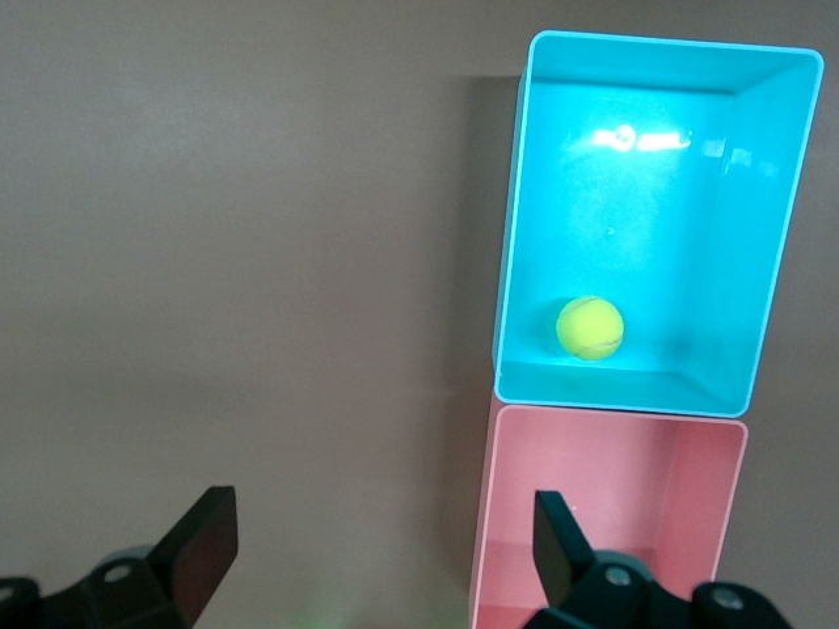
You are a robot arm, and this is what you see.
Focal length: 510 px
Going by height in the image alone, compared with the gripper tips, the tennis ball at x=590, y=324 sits higher.
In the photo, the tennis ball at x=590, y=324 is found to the right of the gripper.
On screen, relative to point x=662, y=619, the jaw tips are higher.
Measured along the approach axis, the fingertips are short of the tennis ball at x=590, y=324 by 33.4 centimeters.
